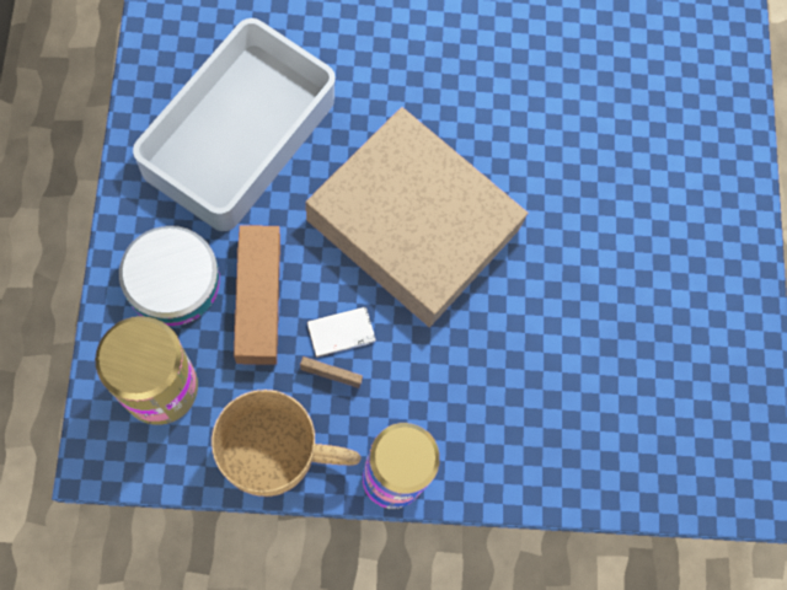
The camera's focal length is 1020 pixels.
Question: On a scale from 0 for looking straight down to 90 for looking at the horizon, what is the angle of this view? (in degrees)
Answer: 17 degrees

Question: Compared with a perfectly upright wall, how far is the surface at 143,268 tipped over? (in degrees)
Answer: 90 degrees

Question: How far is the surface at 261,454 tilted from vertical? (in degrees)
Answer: 90 degrees

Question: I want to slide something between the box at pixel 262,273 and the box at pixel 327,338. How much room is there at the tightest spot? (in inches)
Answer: 1 inch

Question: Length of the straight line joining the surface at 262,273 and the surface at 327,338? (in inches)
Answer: 3 inches

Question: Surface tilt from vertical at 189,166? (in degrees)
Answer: 90 degrees

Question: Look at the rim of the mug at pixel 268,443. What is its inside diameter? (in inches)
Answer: 3 inches

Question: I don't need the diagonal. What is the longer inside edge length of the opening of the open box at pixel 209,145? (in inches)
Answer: 7 inches

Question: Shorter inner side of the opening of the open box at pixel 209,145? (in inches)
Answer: 4 inches

